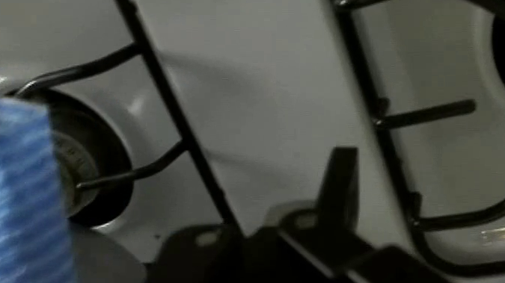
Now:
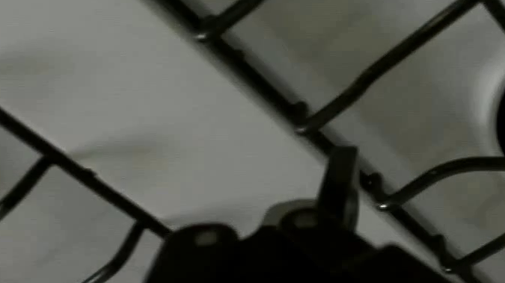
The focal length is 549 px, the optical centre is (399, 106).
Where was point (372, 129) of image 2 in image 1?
out of view
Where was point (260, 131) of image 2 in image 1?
out of view
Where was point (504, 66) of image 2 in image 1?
out of view
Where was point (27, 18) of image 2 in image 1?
out of view
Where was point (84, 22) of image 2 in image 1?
out of view
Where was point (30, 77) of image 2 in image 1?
out of view
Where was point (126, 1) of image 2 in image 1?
out of view
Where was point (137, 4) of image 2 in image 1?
out of view
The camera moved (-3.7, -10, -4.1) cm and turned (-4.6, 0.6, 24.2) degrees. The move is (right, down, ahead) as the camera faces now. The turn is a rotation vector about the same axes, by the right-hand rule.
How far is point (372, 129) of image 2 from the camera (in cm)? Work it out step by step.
Same point in image 1: out of view, so can't triangulate
Depth by eye ~ 30.6 cm
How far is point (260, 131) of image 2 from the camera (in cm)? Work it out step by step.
Same point in image 1: out of view, so can't triangulate
Depth by eye ~ 27.7 cm
